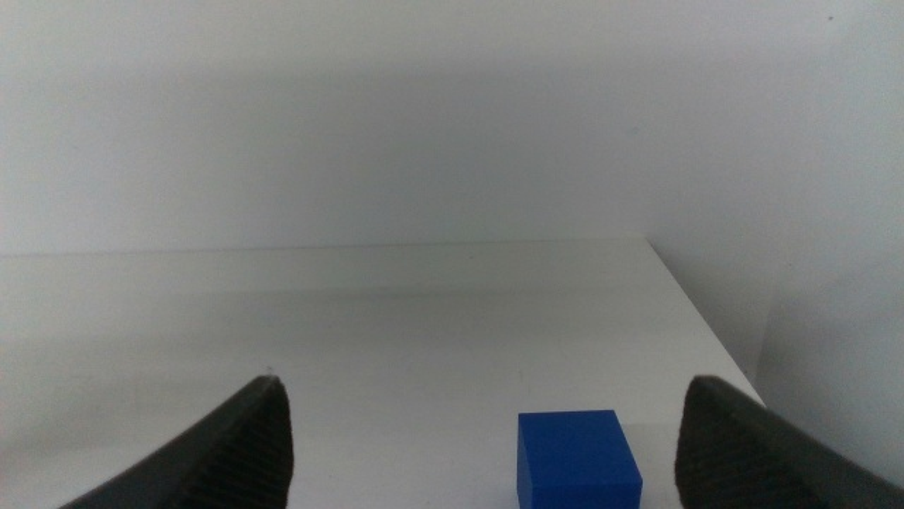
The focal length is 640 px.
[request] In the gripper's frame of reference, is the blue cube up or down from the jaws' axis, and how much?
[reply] You need 12.5 centimetres down.
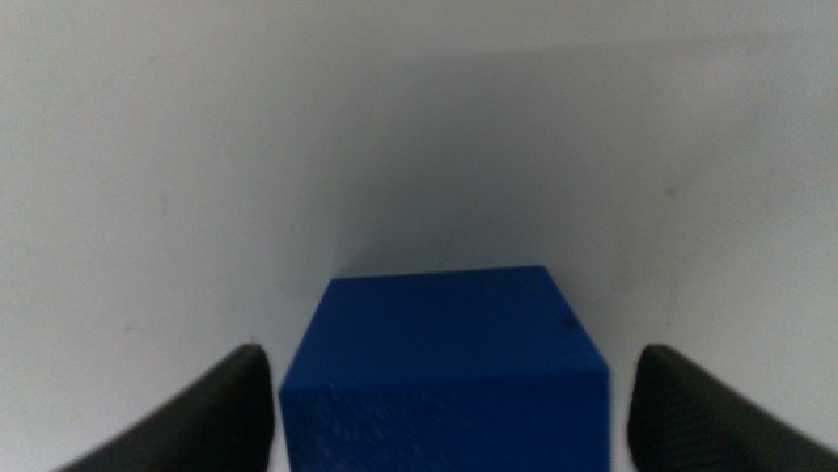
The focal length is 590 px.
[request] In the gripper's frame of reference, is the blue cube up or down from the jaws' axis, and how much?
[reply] You need 1.4 centimetres up.
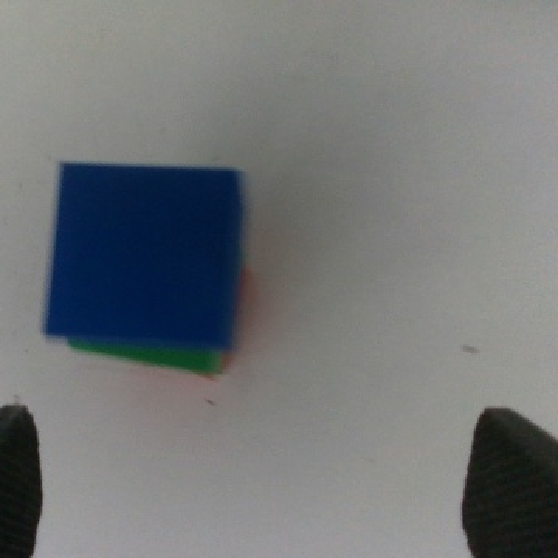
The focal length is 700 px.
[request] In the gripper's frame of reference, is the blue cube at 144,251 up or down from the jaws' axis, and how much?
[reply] You need 1.2 centimetres up.
